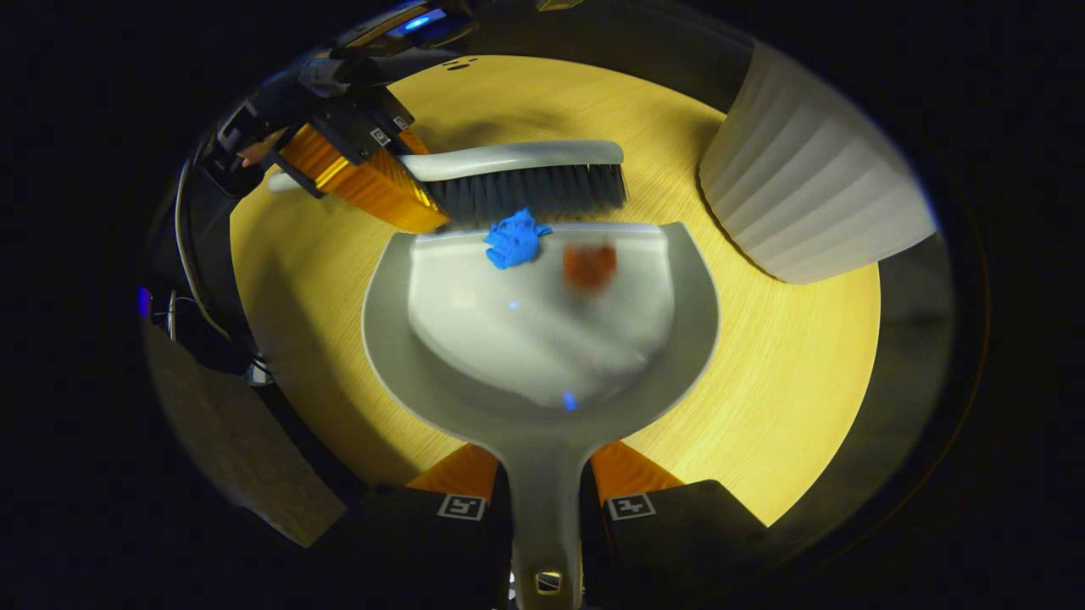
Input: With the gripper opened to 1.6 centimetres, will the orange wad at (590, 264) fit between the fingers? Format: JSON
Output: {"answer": false}
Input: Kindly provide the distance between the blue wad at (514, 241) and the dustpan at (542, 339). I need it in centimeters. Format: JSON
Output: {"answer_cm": 7.6}
